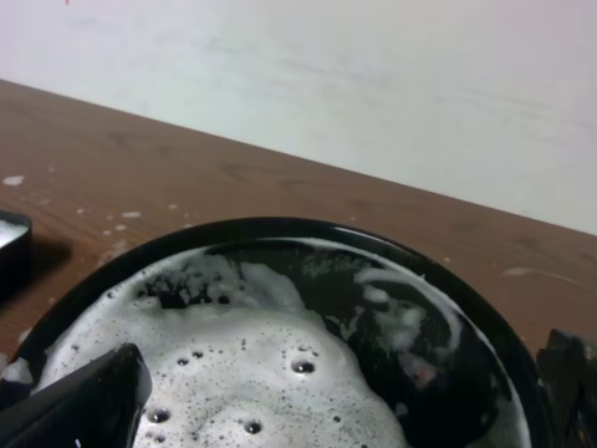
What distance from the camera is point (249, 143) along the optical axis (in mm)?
682

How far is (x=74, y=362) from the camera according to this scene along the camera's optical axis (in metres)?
0.283

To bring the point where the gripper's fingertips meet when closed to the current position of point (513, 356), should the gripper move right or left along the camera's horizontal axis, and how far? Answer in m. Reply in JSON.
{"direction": "right", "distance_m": 0.167}

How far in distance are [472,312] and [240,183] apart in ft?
1.105

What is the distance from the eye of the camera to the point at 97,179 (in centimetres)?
51.6

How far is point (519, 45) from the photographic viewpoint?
1.599 ft

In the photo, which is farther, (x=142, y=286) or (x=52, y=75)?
(x=52, y=75)

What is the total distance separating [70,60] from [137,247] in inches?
20.50

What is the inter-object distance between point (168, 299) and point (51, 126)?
457mm

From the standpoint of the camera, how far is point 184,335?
1.035 ft

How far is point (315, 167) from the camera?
0.631 meters

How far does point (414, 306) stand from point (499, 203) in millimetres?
306

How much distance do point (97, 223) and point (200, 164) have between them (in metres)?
0.189

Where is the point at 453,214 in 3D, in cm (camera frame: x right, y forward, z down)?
(21.8, 54.9, -1.3)

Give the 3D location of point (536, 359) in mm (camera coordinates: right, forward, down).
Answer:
(207, 332, 117)

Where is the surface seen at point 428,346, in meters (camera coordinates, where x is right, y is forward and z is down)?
(0.108, 0.325, 0.101)

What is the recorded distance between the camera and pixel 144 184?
1.708 feet

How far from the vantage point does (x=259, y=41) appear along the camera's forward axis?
603 millimetres

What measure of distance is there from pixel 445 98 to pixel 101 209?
0.455 m

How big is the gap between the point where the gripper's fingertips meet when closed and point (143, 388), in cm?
4.6

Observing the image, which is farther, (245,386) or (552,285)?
(552,285)

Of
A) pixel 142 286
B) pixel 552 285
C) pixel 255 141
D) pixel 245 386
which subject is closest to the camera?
pixel 245 386

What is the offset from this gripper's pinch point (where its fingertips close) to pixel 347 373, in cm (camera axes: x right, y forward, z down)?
(2.9, 20.3, 7.7)

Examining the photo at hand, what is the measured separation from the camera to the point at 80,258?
0.386m

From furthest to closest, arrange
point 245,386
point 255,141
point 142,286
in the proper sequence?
point 255,141 > point 142,286 > point 245,386

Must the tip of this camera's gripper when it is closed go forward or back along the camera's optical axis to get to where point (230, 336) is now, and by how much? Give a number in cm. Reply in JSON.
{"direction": "forward", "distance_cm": 22.4}

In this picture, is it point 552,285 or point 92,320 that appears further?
point 552,285
